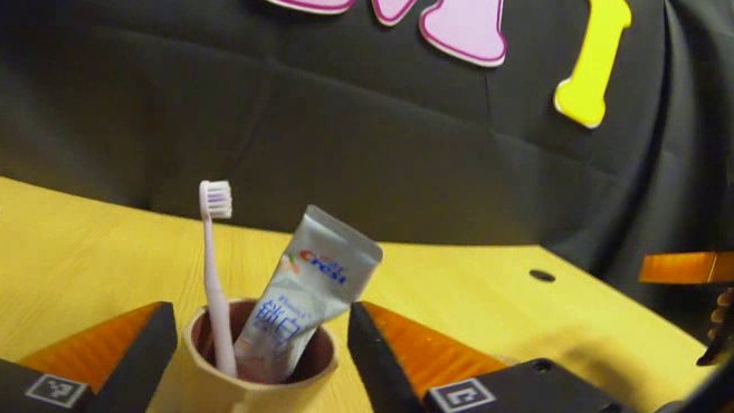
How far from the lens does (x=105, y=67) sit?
0.970ft

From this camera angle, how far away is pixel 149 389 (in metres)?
0.098

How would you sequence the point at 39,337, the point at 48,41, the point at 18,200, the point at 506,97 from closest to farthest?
the point at 39,337 < the point at 48,41 < the point at 18,200 < the point at 506,97

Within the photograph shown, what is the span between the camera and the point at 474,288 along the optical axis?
0.469 m

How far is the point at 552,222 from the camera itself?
699 mm

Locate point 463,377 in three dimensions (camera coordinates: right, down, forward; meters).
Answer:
(0.034, 0.061, 0.099)

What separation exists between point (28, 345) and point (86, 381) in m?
0.167

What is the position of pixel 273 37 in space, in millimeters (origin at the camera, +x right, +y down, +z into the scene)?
(-97, -213, 345)

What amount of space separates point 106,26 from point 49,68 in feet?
0.326

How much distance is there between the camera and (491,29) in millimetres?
424

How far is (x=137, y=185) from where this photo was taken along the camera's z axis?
39.6 centimetres

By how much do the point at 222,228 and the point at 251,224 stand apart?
4.3 centimetres

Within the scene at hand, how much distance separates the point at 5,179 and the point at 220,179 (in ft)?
1.112

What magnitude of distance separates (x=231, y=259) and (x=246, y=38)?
0.285 m

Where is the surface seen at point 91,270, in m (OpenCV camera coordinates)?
(-0.244, 0.080, 0.254)

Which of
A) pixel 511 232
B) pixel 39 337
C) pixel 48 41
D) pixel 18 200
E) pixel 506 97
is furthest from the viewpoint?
pixel 511 232

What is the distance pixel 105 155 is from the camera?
1.175 ft

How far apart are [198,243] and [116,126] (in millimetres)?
194

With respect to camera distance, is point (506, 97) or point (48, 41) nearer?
point (48, 41)

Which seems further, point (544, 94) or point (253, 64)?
point (544, 94)

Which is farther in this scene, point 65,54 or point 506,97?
point 506,97

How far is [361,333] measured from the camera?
0.469 feet

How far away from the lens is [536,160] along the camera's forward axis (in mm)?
583
